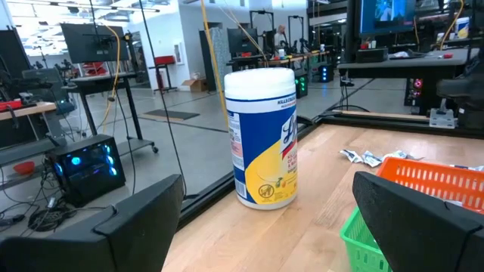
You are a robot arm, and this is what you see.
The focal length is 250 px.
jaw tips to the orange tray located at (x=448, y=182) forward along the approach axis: 219 millimetres
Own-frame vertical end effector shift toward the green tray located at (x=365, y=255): Down
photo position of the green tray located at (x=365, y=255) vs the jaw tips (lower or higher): Lower
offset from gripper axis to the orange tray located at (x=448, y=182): 290 millimetres right; 128 millimetres down
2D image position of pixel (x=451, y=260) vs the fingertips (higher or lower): Lower
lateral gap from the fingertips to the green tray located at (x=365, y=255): 107 millimetres right
